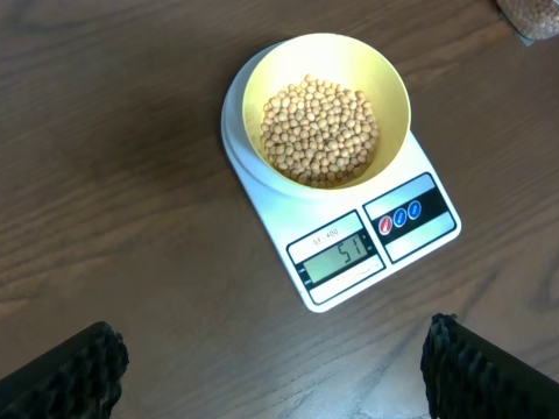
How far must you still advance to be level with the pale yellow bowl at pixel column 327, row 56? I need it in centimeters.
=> 24.4 cm
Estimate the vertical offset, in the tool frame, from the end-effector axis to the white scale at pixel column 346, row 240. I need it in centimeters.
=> 8.8 cm down
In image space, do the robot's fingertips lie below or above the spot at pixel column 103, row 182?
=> Below
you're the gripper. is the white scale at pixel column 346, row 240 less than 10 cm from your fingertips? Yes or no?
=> No
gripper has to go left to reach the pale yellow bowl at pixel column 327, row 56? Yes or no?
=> No
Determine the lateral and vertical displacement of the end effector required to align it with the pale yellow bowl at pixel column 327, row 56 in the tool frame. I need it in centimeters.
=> 4.1 cm to the right and 5.1 cm up
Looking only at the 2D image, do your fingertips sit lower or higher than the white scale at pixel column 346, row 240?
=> Lower
